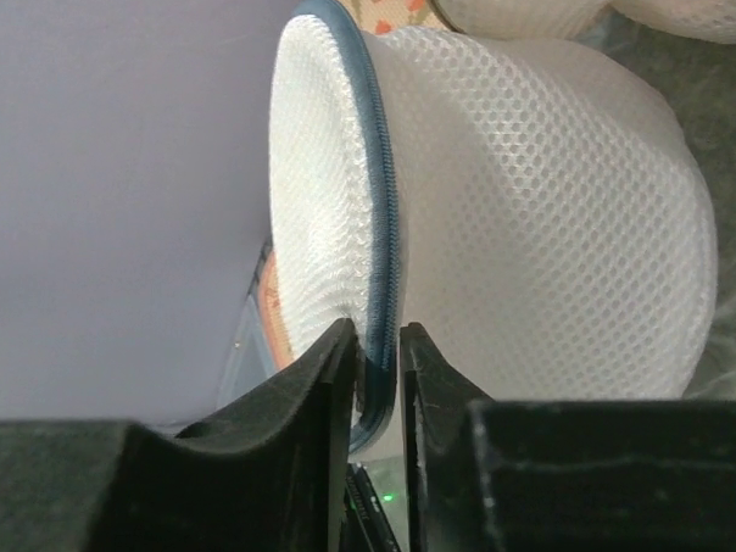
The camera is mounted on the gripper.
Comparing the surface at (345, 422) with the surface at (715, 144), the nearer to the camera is the surface at (345, 422).
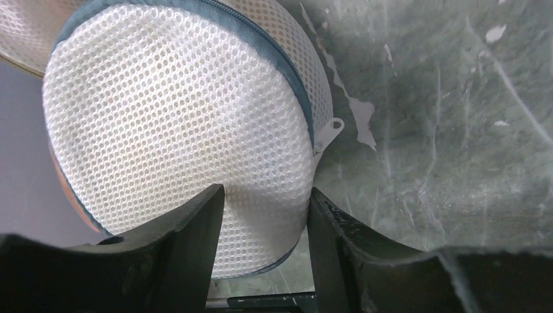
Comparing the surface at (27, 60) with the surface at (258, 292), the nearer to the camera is the surface at (27, 60).
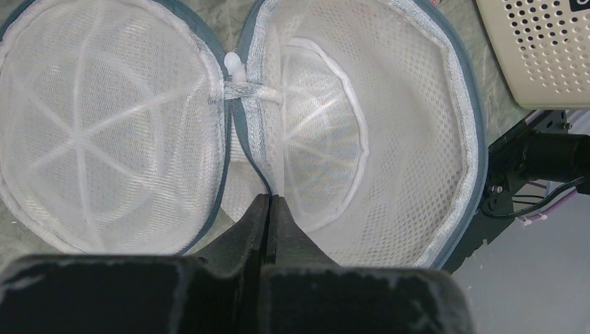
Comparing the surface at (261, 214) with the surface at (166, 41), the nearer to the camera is the surface at (261, 214).
